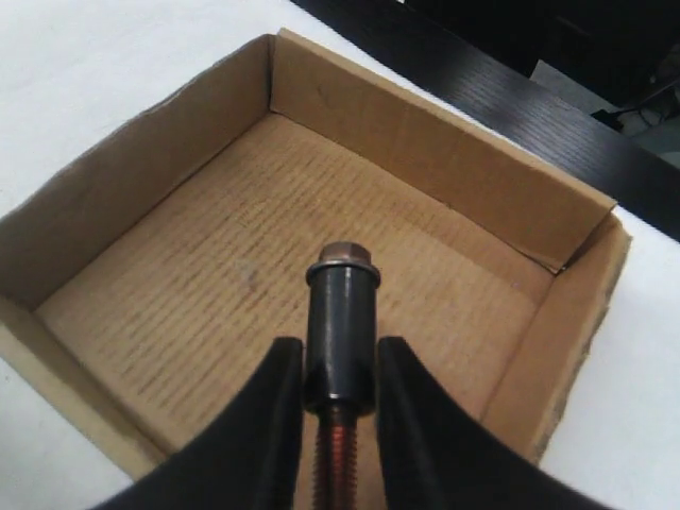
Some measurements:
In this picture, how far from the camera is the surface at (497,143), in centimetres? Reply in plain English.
It's 20 cm away.
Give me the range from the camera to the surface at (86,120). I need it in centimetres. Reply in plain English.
24 cm from the camera.
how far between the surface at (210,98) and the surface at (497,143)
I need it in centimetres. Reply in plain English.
Around 11 cm, point to point.
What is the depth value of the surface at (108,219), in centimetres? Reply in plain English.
Around 19 cm.
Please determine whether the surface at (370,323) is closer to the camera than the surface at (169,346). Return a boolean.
true
